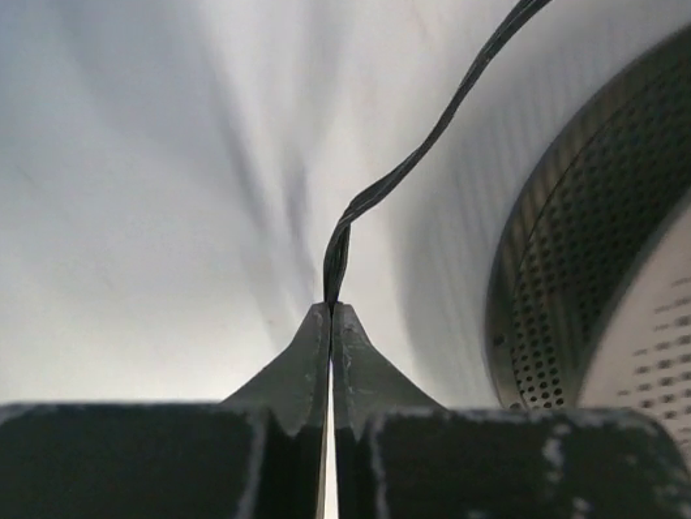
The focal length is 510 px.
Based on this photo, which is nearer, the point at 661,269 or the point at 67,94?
the point at 661,269

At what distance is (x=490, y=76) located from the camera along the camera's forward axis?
0.486 feet

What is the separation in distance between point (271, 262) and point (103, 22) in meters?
0.085

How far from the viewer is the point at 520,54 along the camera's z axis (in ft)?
0.479

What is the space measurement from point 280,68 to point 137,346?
0.106 meters

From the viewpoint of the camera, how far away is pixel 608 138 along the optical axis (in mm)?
155

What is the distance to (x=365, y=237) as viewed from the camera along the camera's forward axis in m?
0.165

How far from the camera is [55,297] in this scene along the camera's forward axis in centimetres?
16.9

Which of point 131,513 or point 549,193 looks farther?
point 549,193

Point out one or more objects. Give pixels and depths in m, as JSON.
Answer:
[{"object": "spool", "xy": [595, 239], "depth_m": 0.167}]

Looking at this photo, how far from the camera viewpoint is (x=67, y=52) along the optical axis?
142mm

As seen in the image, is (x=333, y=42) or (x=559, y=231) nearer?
(x=333, y=42)

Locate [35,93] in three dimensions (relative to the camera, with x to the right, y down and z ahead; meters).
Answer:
(-0.090, -0.048, 0.145)

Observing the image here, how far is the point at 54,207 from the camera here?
0.158m

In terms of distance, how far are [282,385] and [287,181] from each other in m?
0.083

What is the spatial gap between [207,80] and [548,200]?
11.1 cm

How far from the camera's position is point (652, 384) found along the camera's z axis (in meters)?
0.109

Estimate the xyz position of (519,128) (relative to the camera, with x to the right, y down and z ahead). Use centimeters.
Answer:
(5.2, -4.0, 15.4)
